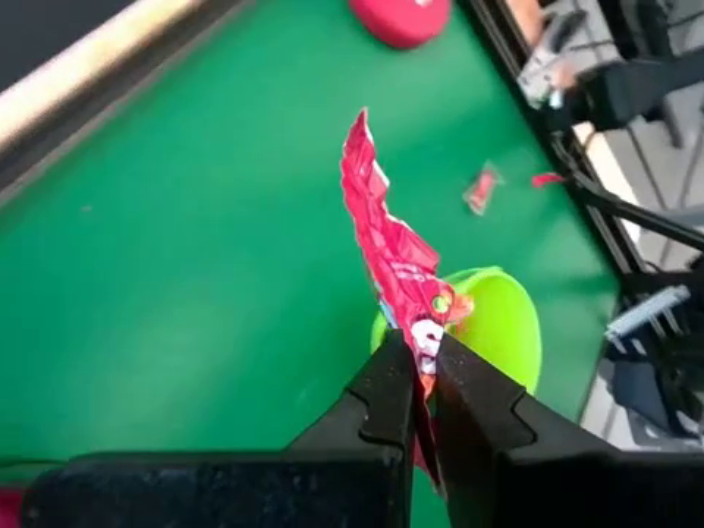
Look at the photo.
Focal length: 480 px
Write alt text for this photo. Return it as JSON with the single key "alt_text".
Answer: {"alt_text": "A dark gripper holds a crumpled, shiny wrapper above a cup on a table."}
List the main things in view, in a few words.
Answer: gripper, wrapper, cup, small wrapped item, round object, table, cables
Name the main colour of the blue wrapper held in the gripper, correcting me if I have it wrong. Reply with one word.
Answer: Red
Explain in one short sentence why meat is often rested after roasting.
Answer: Resting helps the meat hold on to its juices when it is cut.
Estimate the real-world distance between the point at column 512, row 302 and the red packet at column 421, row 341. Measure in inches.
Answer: 16 in
